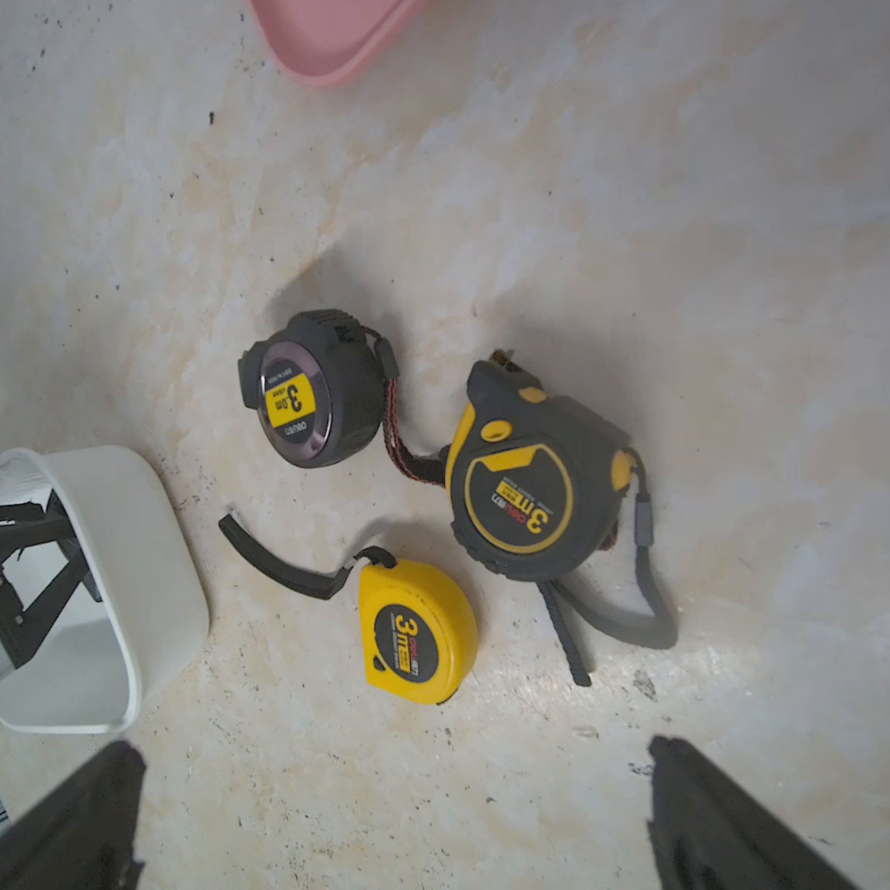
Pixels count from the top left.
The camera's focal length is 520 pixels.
The in-plane displacement between the gripper axis and the round dark tape measure near column 310, row 402 amounts to 3.9 cm to the left and 0.9 cm up.
In the gripper's forward direction, the gap from the tips to the round dark tape measure near column 310, row 402 measures 13.8 cm.
